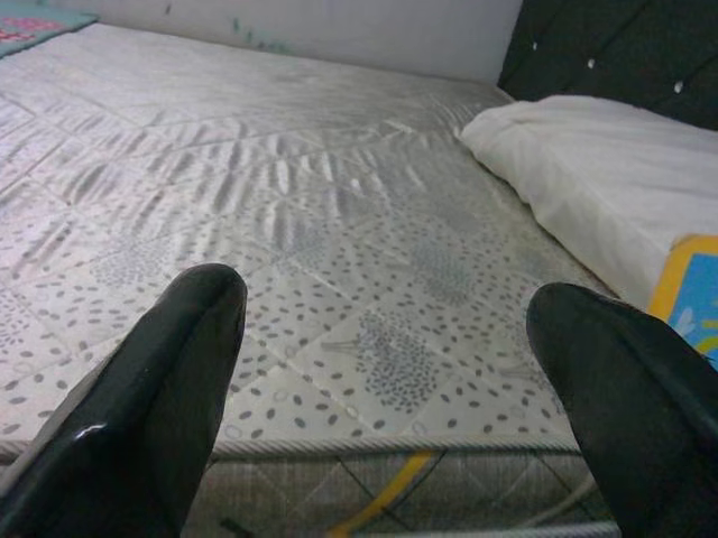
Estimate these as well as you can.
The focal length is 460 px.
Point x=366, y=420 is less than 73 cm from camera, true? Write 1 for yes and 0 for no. 1
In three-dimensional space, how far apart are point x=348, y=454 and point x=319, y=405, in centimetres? 4 cm
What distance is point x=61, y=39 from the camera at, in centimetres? 107 cm
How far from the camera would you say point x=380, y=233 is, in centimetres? 55 cm
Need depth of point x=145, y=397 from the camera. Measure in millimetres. 60 mm
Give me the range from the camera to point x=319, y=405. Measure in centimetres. 33 cm
